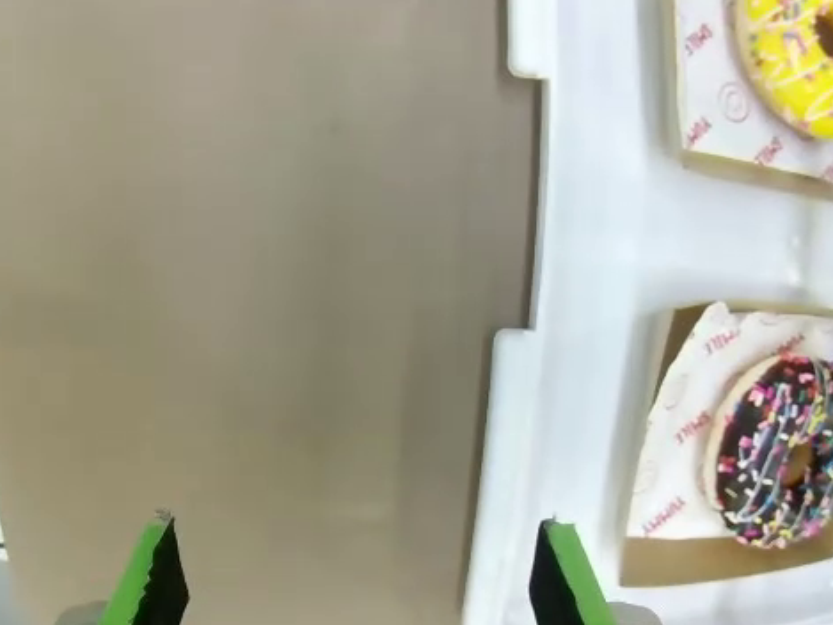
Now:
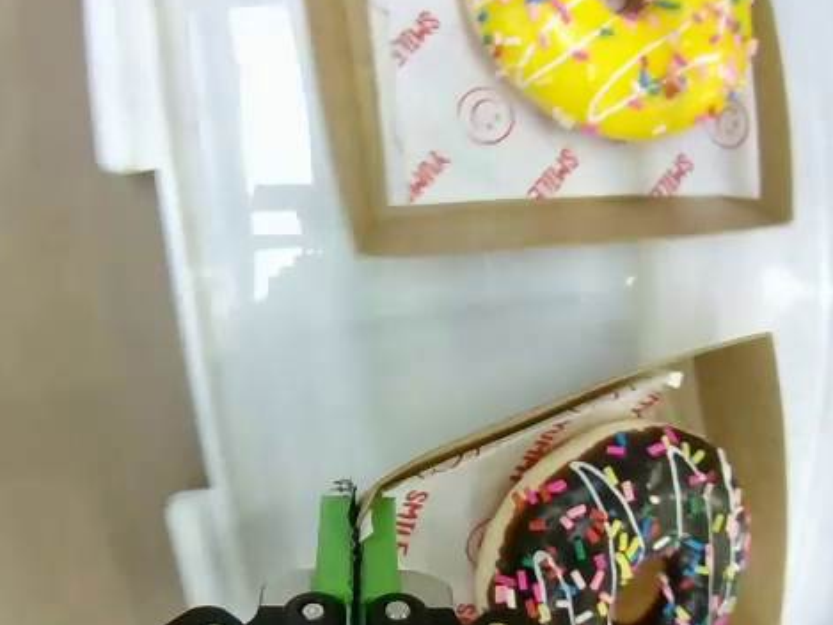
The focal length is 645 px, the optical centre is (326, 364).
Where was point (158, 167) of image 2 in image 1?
[549, 78]
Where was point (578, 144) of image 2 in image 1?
[783, 135]
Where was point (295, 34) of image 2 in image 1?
[628, 15]
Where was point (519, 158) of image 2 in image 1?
[750, 135]
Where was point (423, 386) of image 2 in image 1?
[675, 280]
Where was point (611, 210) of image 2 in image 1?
[803, 181]
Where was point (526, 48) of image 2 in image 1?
[778, 65]
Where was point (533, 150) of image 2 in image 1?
[758, 132]
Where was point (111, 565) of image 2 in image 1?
[397, 403]
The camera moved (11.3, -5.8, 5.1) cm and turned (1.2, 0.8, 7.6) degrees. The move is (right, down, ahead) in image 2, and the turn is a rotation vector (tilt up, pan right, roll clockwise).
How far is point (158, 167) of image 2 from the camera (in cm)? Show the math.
Match in image 1: (549, 78)
Lens distortion: too large to triangulate
Estimated depth ≈ 17.1 cm
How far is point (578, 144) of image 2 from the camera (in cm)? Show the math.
Match in image 1: (783, 135)
Lens distortion: too large to triangulate
Estimated depth ≈ 18.5 cm
